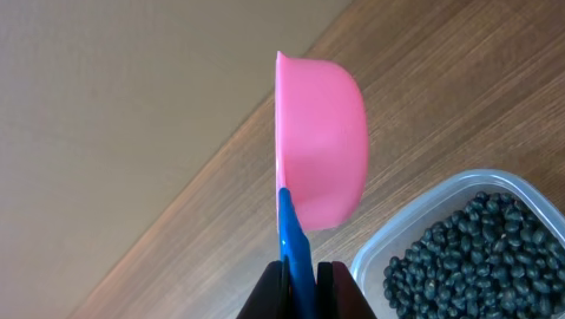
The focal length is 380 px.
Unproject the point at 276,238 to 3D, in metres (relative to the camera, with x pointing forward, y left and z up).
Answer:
(0.483, 0.006, -0.097)

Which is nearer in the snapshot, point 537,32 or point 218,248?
point 537,32

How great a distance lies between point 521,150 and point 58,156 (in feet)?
1.764

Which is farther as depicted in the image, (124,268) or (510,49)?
(124,268)

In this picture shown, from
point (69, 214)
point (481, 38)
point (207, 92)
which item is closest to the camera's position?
point (481, 38)

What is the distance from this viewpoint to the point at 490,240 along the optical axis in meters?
0.255

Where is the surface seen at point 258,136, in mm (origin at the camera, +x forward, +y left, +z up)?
(554, 33, 34)

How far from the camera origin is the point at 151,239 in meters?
0.696

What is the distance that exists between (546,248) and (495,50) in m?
0.195

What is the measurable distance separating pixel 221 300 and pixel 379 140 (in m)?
0.305

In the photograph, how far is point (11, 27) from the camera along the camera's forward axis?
14.91 inches

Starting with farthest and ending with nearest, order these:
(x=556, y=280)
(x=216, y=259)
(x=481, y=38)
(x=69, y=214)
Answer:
(x=69, y=214) > (x=216, y=259) > (x=481, y=38) > (x=556, y=280)

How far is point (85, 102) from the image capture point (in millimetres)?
471

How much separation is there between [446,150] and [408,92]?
7.8 cm

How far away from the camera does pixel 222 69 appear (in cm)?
50.0

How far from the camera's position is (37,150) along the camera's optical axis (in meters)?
0.500

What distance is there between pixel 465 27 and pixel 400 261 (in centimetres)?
23.8

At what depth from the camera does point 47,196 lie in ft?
1.864

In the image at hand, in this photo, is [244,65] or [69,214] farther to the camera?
[69,214]

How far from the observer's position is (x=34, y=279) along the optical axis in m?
0.710

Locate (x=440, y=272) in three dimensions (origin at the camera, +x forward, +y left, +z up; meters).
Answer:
(0.280, -0.118, -0.084)

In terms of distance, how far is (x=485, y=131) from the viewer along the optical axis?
0.331 meters

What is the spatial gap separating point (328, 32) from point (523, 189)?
1.113 ft
